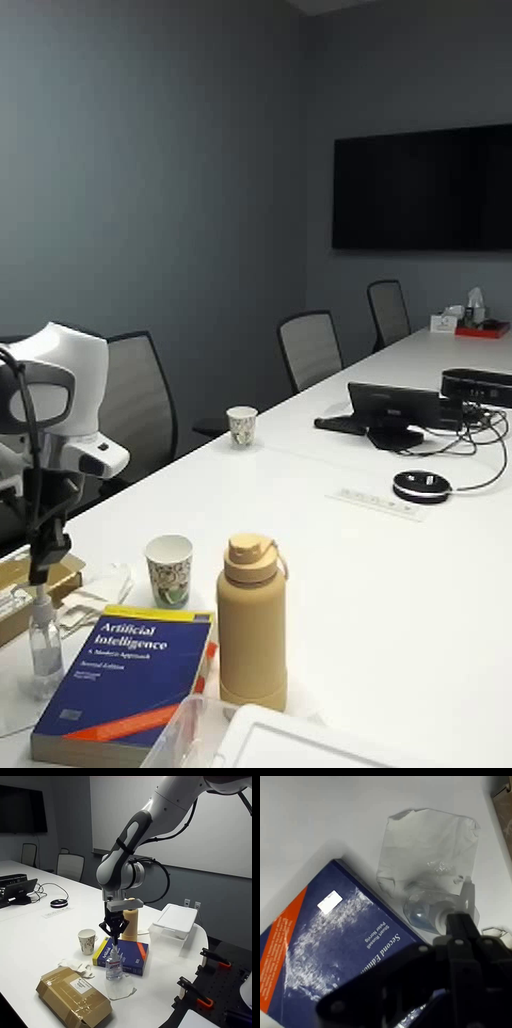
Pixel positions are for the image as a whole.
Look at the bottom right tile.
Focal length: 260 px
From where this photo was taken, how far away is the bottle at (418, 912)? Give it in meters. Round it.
0.26 m

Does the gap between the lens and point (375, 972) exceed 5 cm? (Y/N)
Y

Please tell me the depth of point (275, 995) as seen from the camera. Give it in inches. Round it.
11 in

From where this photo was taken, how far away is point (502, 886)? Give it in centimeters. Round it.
33 cm

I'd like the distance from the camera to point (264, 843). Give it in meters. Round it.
0.32 m

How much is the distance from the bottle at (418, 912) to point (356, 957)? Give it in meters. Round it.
0.08 m

